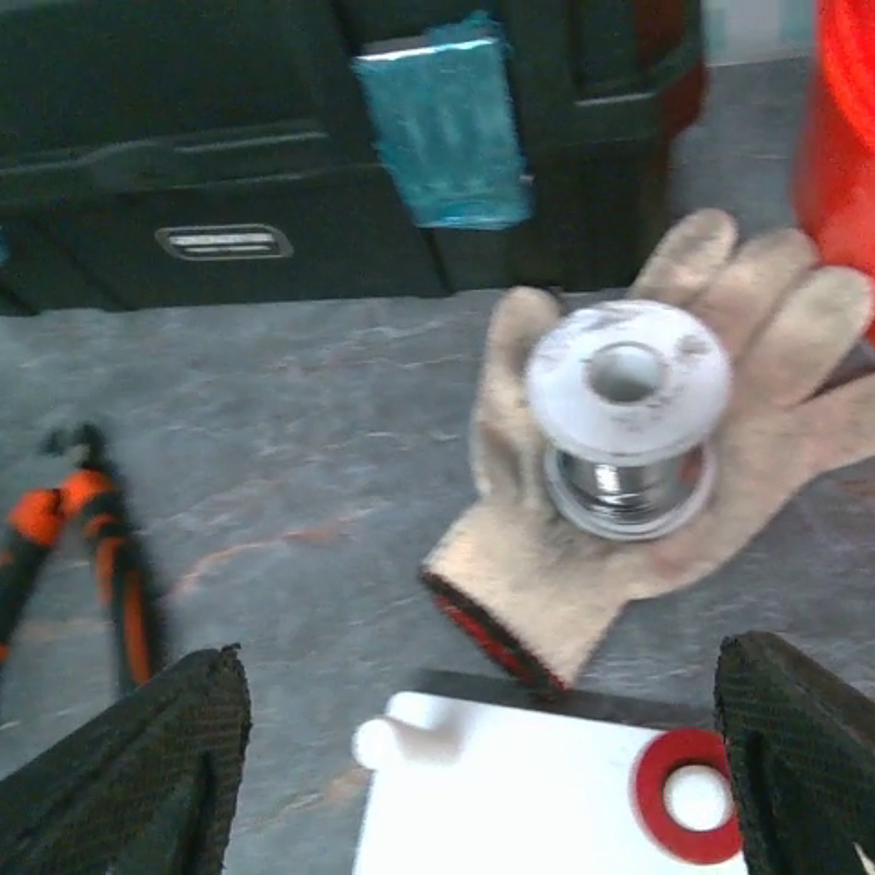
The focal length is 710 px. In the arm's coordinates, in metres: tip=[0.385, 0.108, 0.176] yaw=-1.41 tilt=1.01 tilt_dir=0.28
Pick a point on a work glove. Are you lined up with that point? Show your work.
Work glove: at (531, 584)
Where the gripper would land, going straight down: (564, 776)
Offset right in the picture ≈ -0.007 m
Offset up in the picture ≈ 0.062 m
Picture right, in the arm's axes = (cos(yaw), sin(yaw)) = (cos(-1.41), sin(-1.41)) = (0.160, -0.987)
Picture up, in the arm's axes = (-sin(yaw), cos(yaw)) = (0.987, 0.160)
Move = offset right × picture right + offset up × picture up = -0.007 × (0.160, -0.987) + 0.062 × (0.987, 0.160) = (0.060, 0.017) m
New position = tip + move = (0.385, 0.108) + (0.060, 0.017) = (0.445, 0.125) m
Length of the move = √(0.060² + 0.017²) = 0.062 m
Lined up (within 0.02 m)? 0.062 ≥ 0.02, so no
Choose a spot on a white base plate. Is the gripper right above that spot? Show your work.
White base plate: at (531, 797)
Where the gripper would land, going straight down: (564, 776)
Offset right in the picture ≈ -0.011 m
Offset up in the picture ≈ -0.006 m
Picture right, in the arm's axes = (cos(yaw), sin(yaw)) = (cos(-1.41), sin(-1.41)) = (0.160, -0.987)
Picture up, in the arm's axes = (-sin(yaw), cos(yaw)) = (0.987, 0.160)
Move = offset right × picture right + offset up × picture up = -0.011 × (0.160, -0.987) + (-0.006) × (0.987, 0.160) = (-0.008, 0.010) m
New position = tip + move = (0.385, 0.108) + (-0.008, 0.010) = (0.377, 0.118) m
Length of the move = √((-0.008)² + 0.010²) = 0.013 m
Lined up (within 0.02 m)? 0.013 < 0.02, so yes
